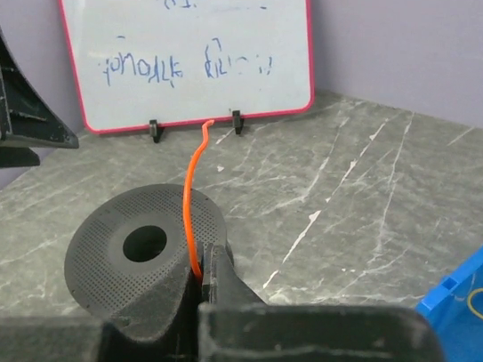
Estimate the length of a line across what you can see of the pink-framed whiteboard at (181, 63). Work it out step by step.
True size ≈ 42.2 cm
Edge pixels: (72, 63), (312, 63)
Apparent size = 312 - 72 = 240 px
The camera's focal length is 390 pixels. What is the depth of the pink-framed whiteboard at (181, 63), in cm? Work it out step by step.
Distance = focal length * true size / apparent size = 390 * 42.2 / 240 = 68.6 cm
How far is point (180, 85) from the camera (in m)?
0.68
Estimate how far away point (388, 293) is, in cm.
44.4
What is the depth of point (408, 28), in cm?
57.7
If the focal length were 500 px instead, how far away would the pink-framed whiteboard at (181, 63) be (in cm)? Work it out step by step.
Distance = focal length * true size / apparent size = 500 * 42.2 / 240 = 87.9 cm
